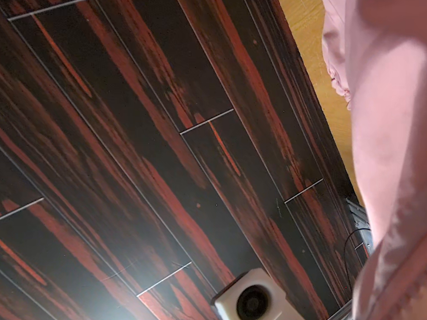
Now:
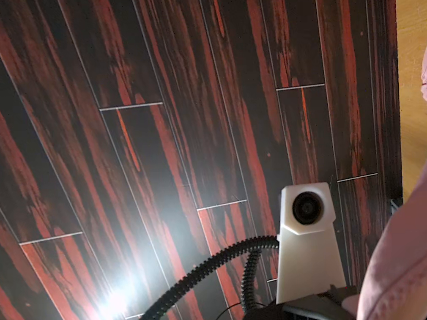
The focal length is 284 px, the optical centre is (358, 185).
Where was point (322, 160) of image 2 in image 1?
[260, 187]
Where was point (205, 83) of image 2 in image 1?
[90, 157]
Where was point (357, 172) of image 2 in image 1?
[301, 185]
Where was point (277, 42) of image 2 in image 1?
[161, 81]
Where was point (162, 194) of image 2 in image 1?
[87, 297]
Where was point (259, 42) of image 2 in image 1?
[140, 89]
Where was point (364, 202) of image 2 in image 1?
[319, 212]
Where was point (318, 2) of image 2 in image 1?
[192, 23]
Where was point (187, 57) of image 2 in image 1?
[54, 135]
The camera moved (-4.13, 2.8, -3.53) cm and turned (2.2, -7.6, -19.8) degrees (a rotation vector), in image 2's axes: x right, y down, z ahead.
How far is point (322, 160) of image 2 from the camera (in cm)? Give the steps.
Same point in image 1: (260, 187)
Lens distortion: small
With the camera's turn undone = (260, 187) rotated by (-2.2, 7.6, 19.8) degrees = (303, 172)
Disparity in x = 303 − 322 = -19 px
Pixels from centre = 303 − 358 = -55 px
Depth = (focal length × move right − pixels from centre × move ahead) / disparity = (284 × (-4.13) − (-55) × (-3.53)) / (-19) = (-1172.92 − 194.15) / (-19) = -1367.07 / (-19) = 72.0 cm
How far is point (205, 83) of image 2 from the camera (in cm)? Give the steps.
Same point in image 1: (90, 157)
Lens distortion: small, but non-square pixels can throw off triangulation
Depth by eye ≈ 59.1 cm
